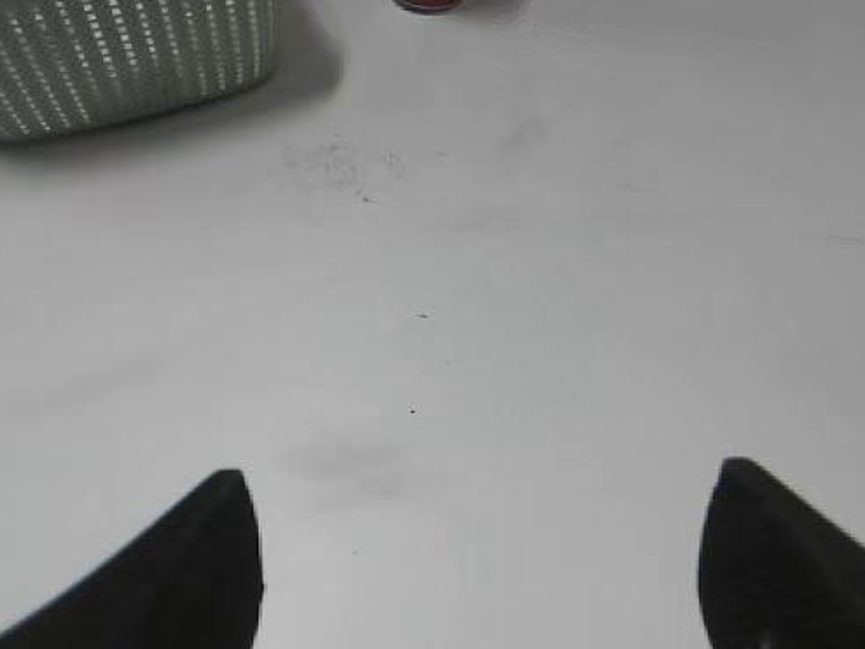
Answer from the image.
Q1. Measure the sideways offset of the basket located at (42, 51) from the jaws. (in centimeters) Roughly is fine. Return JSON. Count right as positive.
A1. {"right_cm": -20}

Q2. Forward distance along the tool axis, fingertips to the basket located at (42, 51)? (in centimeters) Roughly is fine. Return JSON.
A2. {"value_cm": 34}

